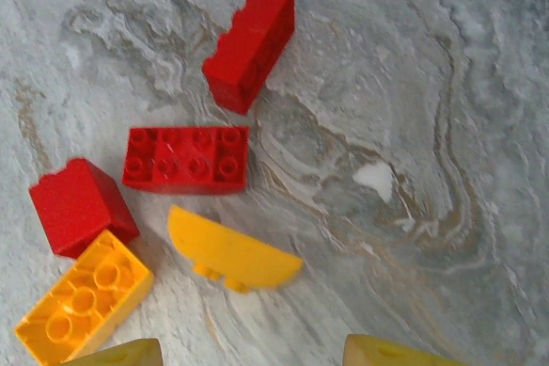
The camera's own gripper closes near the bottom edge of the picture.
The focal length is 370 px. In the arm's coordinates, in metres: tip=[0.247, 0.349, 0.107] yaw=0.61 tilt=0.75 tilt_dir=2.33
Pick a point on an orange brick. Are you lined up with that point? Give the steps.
Orange brick: at (84, 300)
Going straight down, the gripper lands at: (277, 343)
Error right in the image ≈ -0.089 m
Error up in the image ≈ 0.021 m
Image right, in the arm's axes = (cos(yaw), sin(yaw)) = (cos(0.61), sin(0.61)) = (0.820, 0.573)
Image up, in the arm's axes = (-sin(yaw), cos(yaw)) = (-0.573, 0.820)
Move = error right * image right + error up * image up = -0.089 * (0.820, 0.573) + 0.021 * (-0.573, 0.820) = (-0.085, -0.034) m
Goal = tip + move = (0.247, 0.349) + (-0.085, -0.034) = (0.162, 0.315) m
Distance to move = sqrt((-0.085)^2 + (-0.034)^2) = 0.092 m
Lined up (within 0.02 m)? 0.092 >= 0.02, so no
